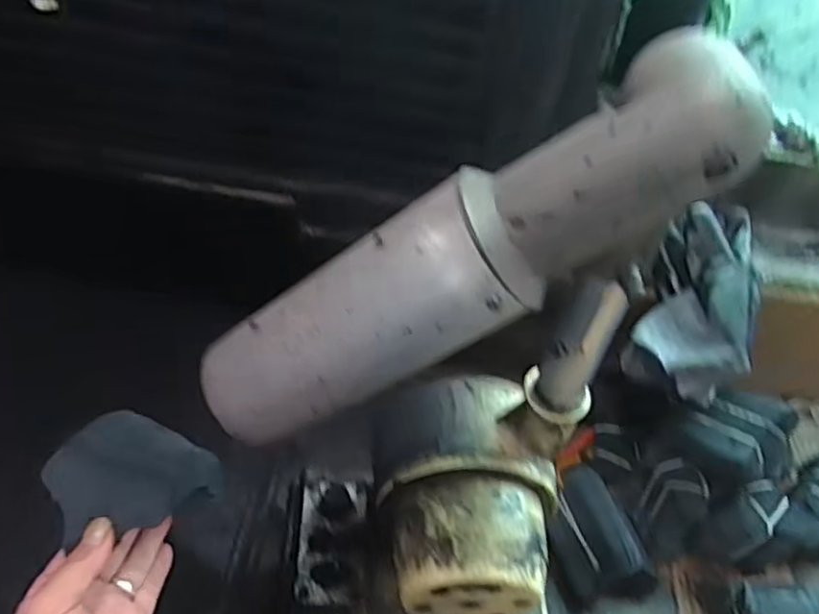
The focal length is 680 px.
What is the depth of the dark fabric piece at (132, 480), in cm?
41.2
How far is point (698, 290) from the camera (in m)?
0.557
